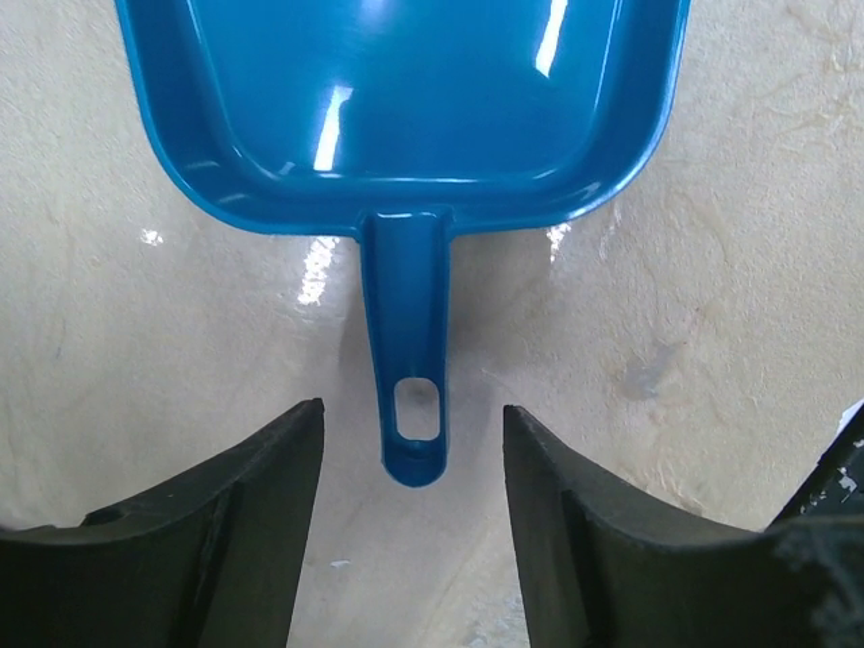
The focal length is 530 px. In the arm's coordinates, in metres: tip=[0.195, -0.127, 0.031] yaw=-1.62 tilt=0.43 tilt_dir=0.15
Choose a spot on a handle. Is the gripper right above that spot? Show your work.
Handle: at (407, 246)
Spot straight below the gripper: (419, 380)
Offset right in the image ≈ -0.001 m
Offset up in the image ≈ 0.047 m
Image right, in the arm's axes = (cos(yaw), sin(yaw)) = (cos(-1.62), sin(-1.62)) = (-0.049, -0.999)
Image up, in the arm's axes = (-sin(yaw), cos(yaw)) = (0.999, -0.049)
Move = offset right × image right + offset up × image up = -0.001 × (-0.049, -0.999) + 0.047 × (0.999, -0.049) = (0.047, -0.001) m
Target = tip + move = (0.195, -0.127) + (0.047, -0.001) = (0.242, -0.128) m
Distance to move = √(0.047² + (-0.001)²) = 0.047 m
Lined up (within 0.02 m)? 0.047 ≥ 0.02, so no
